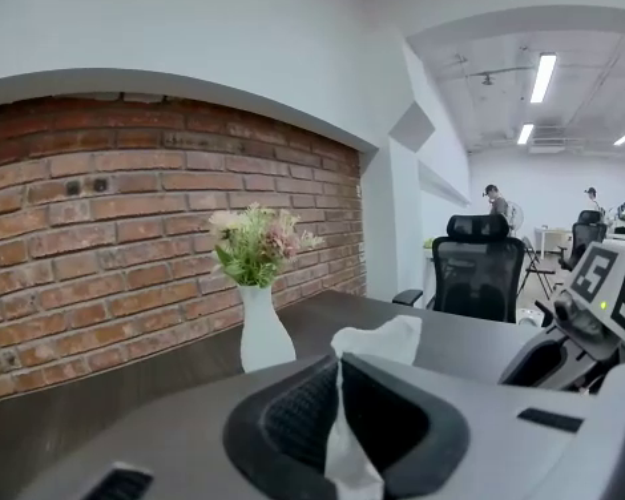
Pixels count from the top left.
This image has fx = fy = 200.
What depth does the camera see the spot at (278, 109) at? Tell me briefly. Approximately 22.8 inches.
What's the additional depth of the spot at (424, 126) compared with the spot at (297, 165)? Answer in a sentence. It's 7.0 inches farther away.
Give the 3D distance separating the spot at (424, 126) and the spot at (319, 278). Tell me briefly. Approximately 40.9 inches.
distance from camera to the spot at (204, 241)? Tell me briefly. Close to 21.7 inches.
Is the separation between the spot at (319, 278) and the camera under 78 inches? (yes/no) Yes.
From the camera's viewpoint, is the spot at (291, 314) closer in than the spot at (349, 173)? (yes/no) Yes.
